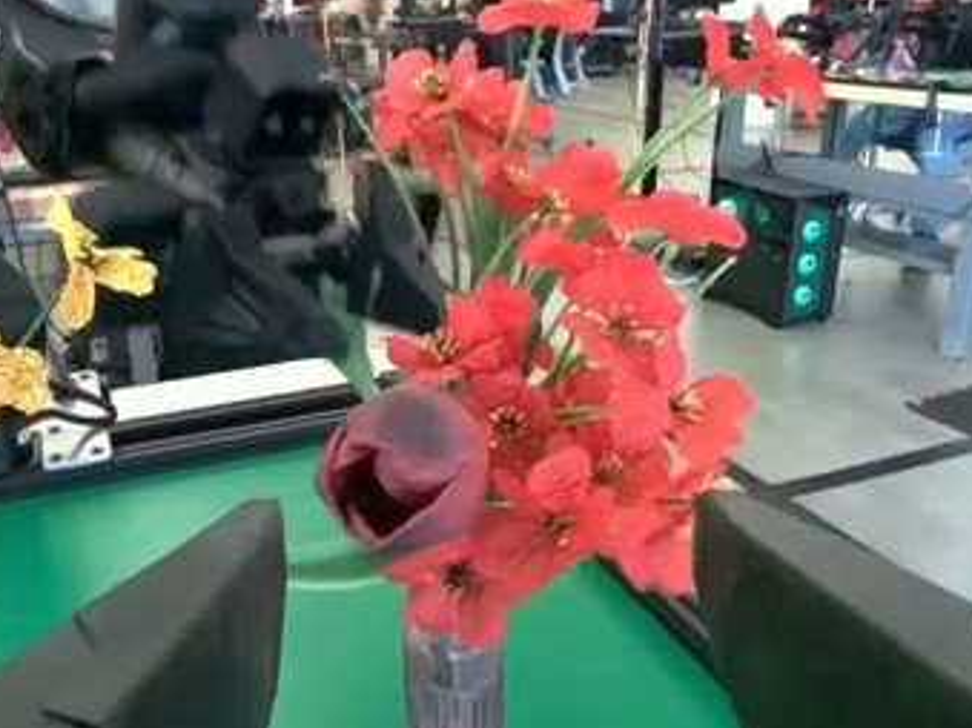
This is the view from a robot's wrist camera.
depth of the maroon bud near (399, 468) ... 193 mm
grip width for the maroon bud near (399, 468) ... 36 mm
